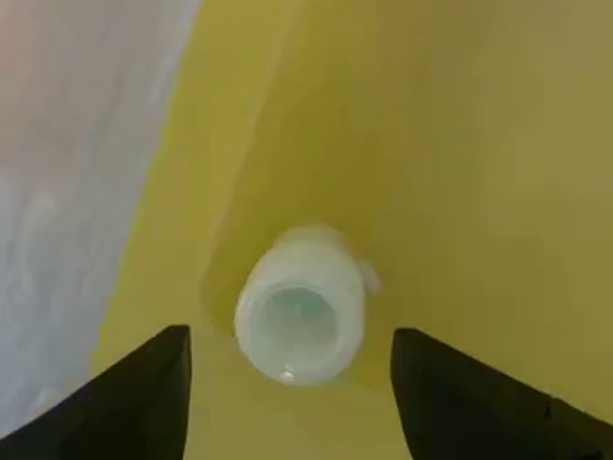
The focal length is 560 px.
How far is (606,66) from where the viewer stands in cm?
19.9

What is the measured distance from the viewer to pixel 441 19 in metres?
0.198

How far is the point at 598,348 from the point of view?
21.6 cm

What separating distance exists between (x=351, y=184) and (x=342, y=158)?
0.010 metres

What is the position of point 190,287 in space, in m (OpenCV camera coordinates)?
(-0.046, 0.023, 0.216)

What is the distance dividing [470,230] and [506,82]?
5.2 cm

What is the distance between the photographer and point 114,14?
20.5 centimetres

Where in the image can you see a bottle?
(299, 306)

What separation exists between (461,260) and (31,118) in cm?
17.5

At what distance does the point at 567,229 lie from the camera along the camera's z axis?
0.209 metres

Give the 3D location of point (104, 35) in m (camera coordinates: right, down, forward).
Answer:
(-0.076, -0.073, 0.206)

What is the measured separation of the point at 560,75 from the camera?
0.200 metres

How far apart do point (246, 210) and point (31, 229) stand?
0.093m

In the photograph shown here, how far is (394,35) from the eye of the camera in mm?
199

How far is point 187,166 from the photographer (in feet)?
0.686
